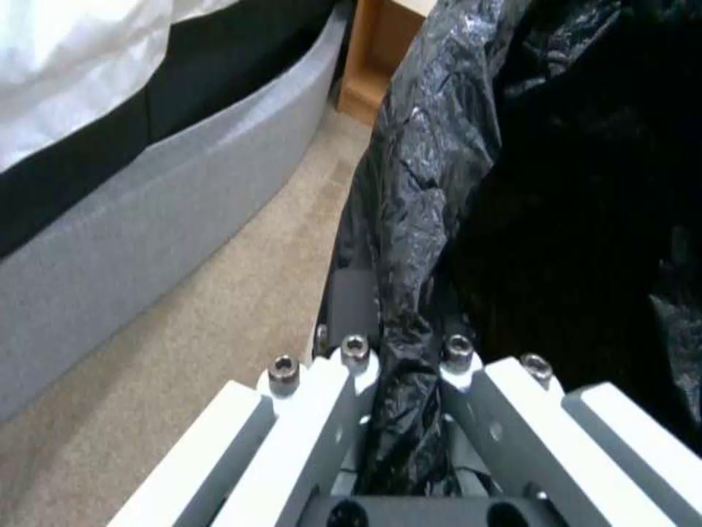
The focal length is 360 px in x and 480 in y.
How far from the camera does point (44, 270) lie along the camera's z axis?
374 millimetres

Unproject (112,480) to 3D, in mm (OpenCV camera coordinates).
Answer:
(-285, 194, 420)

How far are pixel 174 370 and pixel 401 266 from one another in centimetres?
50.9

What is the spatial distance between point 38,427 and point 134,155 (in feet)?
0.894

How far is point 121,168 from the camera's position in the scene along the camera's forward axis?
0.433 m

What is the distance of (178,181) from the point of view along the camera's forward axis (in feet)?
1.623

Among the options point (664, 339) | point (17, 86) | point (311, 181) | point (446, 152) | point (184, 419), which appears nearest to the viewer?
point (446, 152)

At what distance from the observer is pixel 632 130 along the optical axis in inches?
7.12

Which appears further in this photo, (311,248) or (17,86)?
(311,248)

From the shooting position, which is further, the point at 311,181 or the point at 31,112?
the point at 311,181

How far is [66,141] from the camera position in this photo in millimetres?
338

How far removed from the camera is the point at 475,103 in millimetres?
118

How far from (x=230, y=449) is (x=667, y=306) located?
229 millimetres

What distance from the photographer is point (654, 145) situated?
0.591 ft

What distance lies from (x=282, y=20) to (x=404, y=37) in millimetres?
653

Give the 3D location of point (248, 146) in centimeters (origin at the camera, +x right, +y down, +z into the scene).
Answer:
(-17.6, -15.1, 61.1)

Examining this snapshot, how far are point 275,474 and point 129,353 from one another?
54.7cm

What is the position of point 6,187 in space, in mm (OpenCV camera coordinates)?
(-294, -48, 300)

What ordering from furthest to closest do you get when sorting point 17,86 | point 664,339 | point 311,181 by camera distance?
point 311,181, point 17,86, point 664,339

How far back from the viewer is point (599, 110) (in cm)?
17.9

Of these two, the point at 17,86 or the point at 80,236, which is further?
the point at 80,236

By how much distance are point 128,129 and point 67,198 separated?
0.087m

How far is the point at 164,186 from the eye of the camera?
1.556 ft
